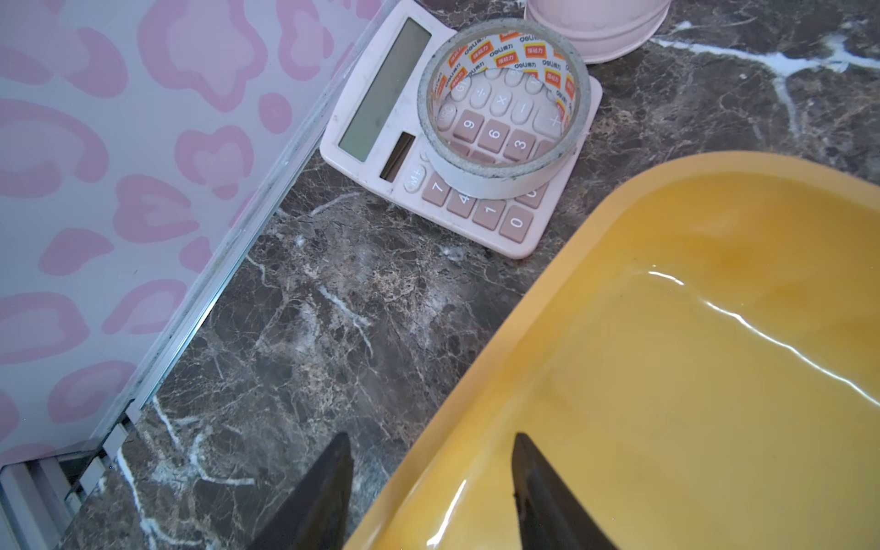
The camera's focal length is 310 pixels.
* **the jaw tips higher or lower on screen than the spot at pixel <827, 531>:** Higher.
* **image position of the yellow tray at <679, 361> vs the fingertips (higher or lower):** Higher.
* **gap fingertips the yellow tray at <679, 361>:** 0.134m.
